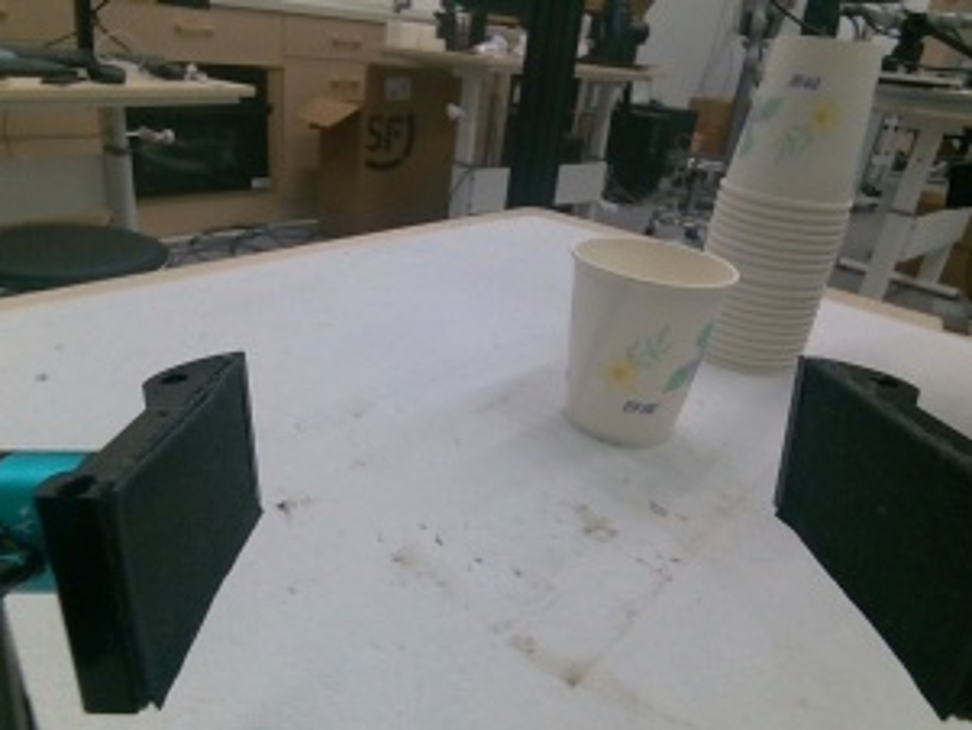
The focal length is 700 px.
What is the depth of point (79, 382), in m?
0.321
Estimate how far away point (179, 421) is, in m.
0.081
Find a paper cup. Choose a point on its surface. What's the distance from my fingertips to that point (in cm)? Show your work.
Where the fingertips would meet: at (519, 425), depth ≈ 11.2 cm
Paper cup: at (796, 159), depth ≈ 36.5 cm
Ahead = object depth − fingertip depth = 36.5 − 11.2 = 25.3 cm
Right of the fingertips ≈ 16.9 cm
Down from the fingertips ≈ -12.4 cm
Total distance = √(ahead² + right² + down²) = √(25.3² + 16.9² + (-12.4)²) = 32.9 cm
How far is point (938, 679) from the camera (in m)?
0.073
